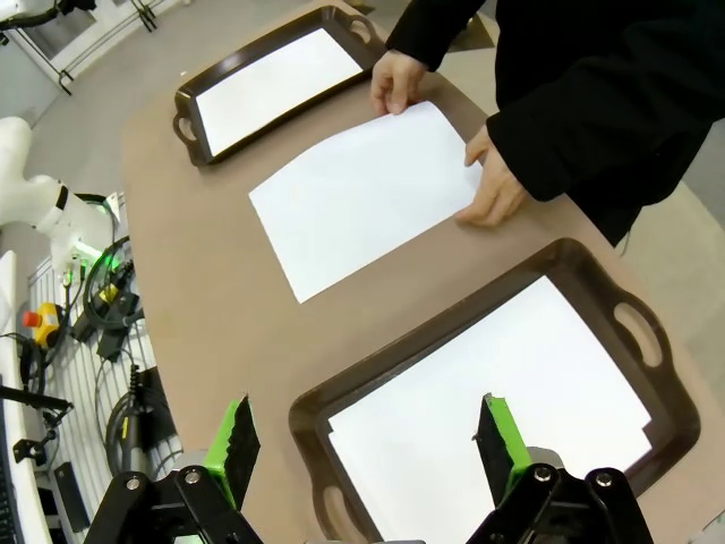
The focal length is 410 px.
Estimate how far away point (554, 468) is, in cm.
9.2
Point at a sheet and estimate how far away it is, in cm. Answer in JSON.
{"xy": [310, 65], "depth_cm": 68.5}
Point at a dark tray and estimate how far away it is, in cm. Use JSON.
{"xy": [351, 31], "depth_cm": 70.3}
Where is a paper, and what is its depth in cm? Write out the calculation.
Pixel: (381, 181)
Edge pixels: (272, 245), (459, 136)
Apparent size = sqrt((459 - 272)^2 + (245 - 136)^2) = 216 px
Real size: about 30.7 cm
Depth = focal length * real size / apparent size = 410 * 30.7 / 216 = 58.3 cm
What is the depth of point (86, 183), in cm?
226.1
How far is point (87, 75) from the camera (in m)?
3.077
